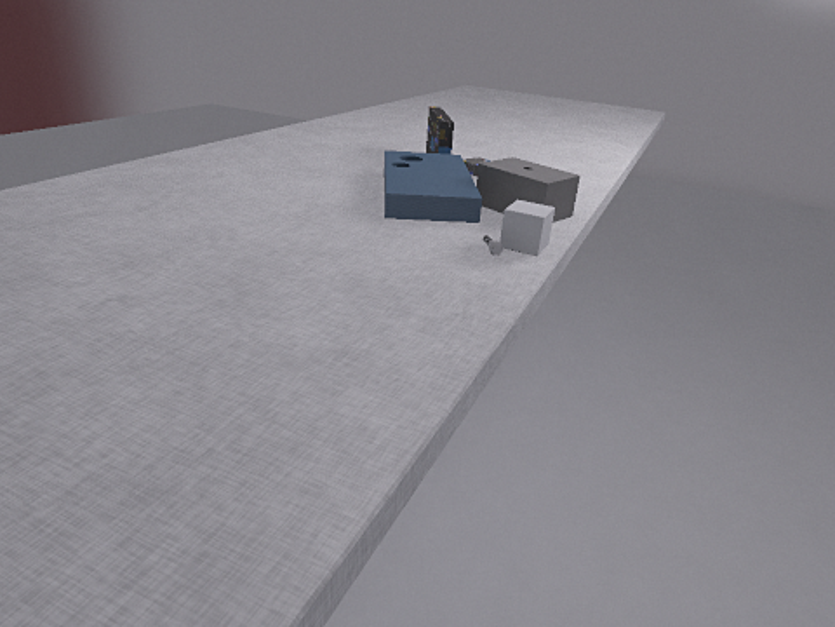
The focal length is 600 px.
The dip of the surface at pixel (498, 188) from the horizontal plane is 90 deg.
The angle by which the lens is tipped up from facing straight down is 63 deg.
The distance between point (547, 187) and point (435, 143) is 28.0 cm.
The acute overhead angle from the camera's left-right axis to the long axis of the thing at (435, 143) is 84 deg.
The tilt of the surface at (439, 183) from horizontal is 0 deg.
